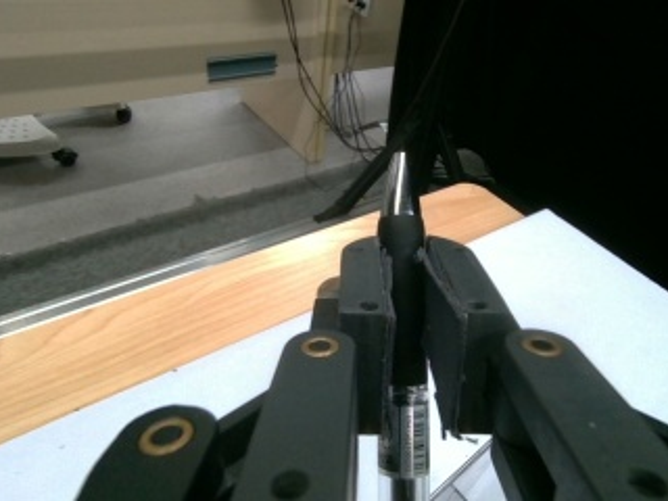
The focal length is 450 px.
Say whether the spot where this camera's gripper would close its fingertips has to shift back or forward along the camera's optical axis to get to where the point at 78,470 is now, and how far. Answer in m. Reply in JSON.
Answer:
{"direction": "forward", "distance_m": 0.131}

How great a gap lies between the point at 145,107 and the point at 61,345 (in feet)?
5.762

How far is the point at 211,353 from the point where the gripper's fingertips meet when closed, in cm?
22.4

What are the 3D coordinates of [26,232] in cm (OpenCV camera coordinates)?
(-83.6, -4.8, 126.5)

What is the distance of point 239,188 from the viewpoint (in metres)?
1.504

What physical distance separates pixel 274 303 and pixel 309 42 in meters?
1.211

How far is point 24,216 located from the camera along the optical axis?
4.318 ft

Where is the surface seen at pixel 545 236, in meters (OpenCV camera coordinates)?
(0.211, -0.013, 0.440)

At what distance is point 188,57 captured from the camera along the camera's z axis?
1.213 metres

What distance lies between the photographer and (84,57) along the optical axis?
109.1 centimetres

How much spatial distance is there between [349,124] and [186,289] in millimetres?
1465

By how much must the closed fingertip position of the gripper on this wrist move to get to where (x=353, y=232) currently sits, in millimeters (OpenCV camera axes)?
(5, -25, 338)

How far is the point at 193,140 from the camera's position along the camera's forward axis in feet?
5.592

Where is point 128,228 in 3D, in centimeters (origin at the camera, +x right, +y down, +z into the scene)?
(-58.6, -6.3, 132.0)

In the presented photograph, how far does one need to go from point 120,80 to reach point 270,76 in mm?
417

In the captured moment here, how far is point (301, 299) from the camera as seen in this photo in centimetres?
37.8

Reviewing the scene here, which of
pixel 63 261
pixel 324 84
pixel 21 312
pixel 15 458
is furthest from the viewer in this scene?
pixel 324 84

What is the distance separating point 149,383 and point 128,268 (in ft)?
3.366

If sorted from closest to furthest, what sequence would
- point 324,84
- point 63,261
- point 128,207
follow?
point 63,261, point 128,207, point 324,84

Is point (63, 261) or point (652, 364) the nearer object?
point (652, 364)

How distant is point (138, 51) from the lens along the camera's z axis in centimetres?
114.2

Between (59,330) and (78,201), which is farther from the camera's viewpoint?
(78,201)

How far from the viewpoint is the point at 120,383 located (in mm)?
307

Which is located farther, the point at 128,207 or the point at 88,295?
the point at 128,207

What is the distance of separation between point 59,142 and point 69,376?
1.417 metres

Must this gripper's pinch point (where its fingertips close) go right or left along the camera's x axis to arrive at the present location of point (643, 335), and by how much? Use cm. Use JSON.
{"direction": "right", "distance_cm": 23.7}

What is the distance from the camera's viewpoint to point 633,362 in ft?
1.092
